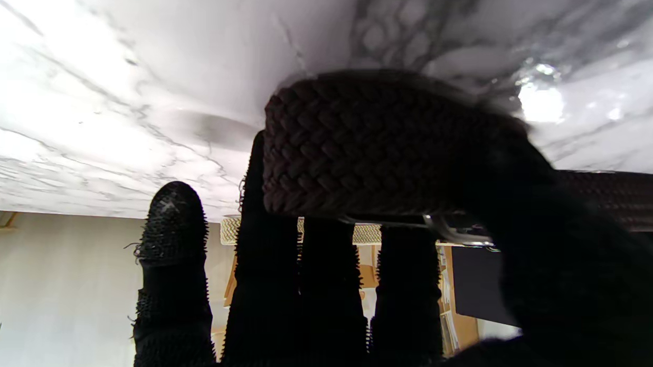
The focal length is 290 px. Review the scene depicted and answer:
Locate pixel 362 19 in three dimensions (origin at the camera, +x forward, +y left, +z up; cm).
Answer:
(5.8, -0.7, 3.3)

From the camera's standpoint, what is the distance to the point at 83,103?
90 mm

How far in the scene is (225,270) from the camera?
0.519 meters

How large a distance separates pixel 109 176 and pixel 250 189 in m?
0.142

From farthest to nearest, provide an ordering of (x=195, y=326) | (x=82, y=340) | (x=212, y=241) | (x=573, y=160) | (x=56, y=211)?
(x=212, y=241)
(x=82, y=340)
(x=56, y=211)
(x=573, y=160)
(x=195, y=326)

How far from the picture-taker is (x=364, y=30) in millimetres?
61

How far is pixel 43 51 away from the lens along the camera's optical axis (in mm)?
66

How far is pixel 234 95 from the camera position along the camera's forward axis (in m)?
0.086

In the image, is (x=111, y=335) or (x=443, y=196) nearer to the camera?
(x=443, y=196)

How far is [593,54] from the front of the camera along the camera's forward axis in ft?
0.222

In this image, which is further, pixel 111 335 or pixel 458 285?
pixel 458 285

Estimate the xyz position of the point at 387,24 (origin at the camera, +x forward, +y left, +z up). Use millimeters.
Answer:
(59, -12, 32)

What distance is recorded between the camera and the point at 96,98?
0.287ft

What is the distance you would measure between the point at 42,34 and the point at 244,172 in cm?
11.2

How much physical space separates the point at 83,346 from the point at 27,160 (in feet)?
1.239

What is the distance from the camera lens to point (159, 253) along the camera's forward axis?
0.097 m

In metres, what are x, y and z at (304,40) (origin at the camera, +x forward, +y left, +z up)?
(0.064, 0.005, 0.031)

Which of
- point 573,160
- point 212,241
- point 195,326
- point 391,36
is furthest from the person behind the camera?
point 212,241

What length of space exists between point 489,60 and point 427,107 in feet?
0.056

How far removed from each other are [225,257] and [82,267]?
0.208 meters

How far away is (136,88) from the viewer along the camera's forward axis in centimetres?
8.2

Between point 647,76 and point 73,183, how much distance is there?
0.293m
